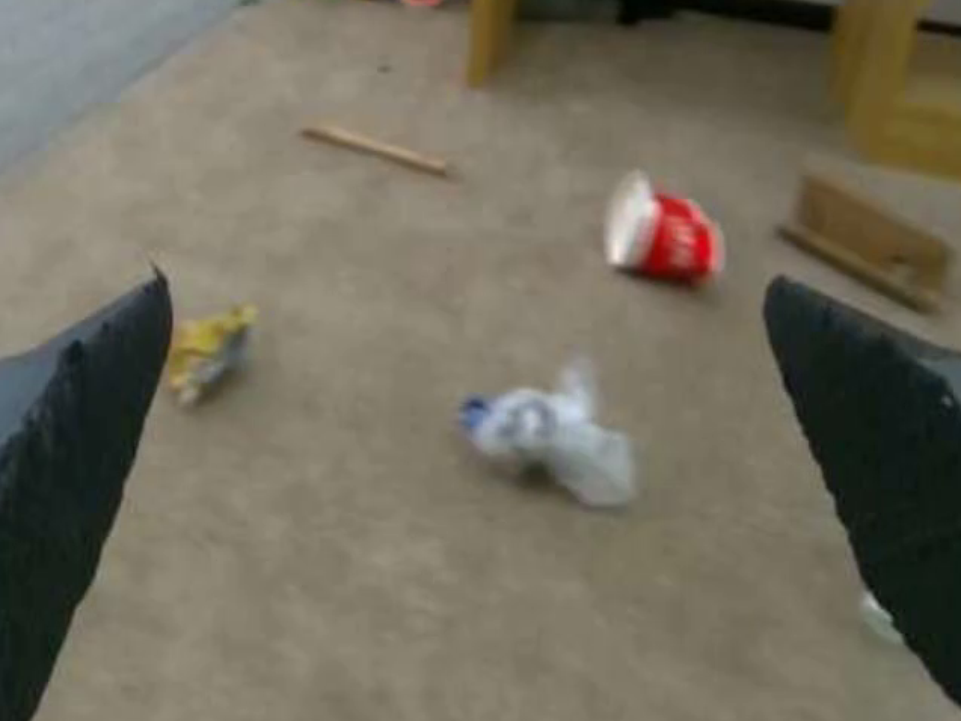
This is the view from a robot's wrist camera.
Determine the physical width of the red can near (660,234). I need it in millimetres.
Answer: 97 mm
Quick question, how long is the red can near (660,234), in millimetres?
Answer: 144 mm
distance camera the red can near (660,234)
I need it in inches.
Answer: 34.3 in
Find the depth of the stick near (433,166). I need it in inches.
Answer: 42.4 in
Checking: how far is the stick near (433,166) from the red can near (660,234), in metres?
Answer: 0.348 m
